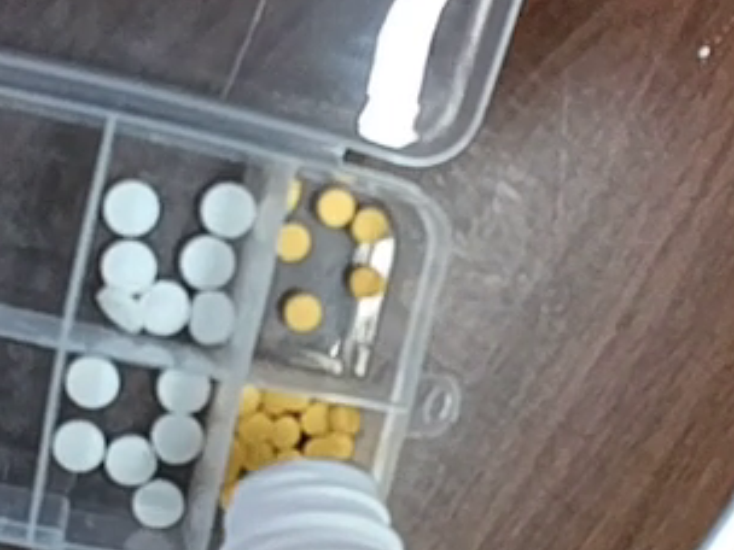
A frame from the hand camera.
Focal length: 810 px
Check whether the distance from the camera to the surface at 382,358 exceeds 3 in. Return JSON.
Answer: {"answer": true}
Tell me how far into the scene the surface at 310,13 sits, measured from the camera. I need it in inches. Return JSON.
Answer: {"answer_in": 5}
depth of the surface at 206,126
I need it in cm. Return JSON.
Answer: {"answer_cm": 12}
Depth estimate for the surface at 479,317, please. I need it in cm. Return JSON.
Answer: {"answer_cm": 14}
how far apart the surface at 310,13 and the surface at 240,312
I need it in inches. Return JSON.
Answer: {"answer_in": 2}
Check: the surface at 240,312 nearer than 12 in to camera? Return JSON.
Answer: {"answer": true}
